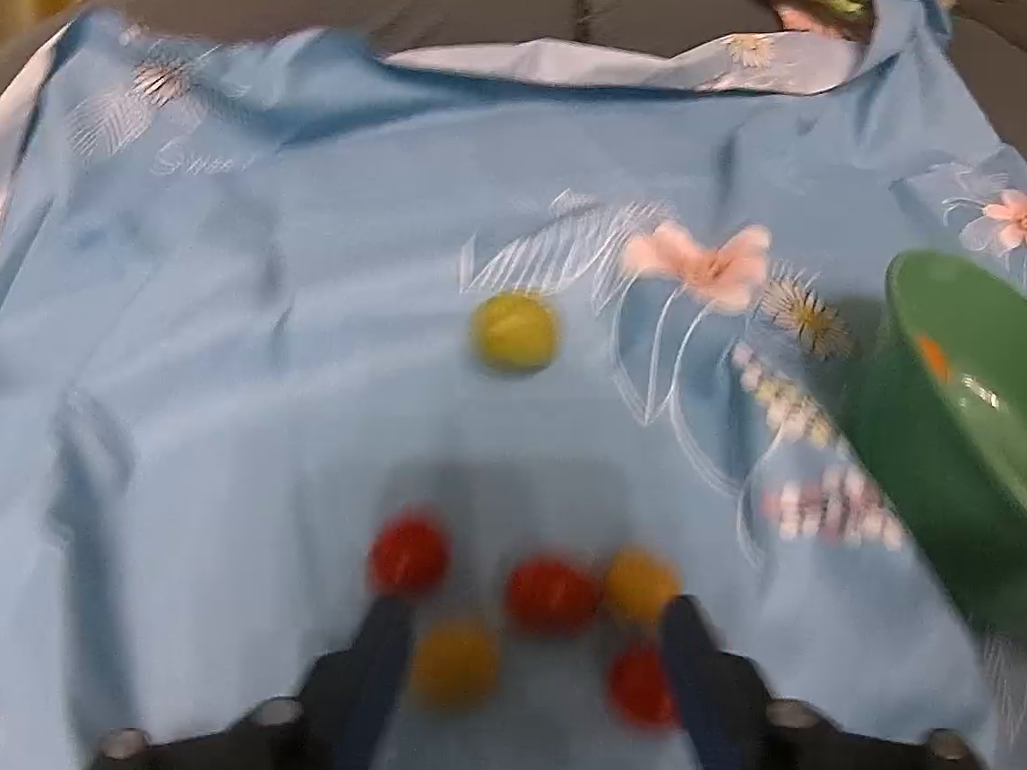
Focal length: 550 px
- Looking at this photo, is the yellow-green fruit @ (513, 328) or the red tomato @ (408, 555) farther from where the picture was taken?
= yellow-green fruit
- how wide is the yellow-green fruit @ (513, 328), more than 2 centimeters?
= yes
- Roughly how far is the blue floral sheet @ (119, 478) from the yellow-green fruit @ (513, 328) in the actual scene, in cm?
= 18.0
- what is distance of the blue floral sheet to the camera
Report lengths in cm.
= 18.0
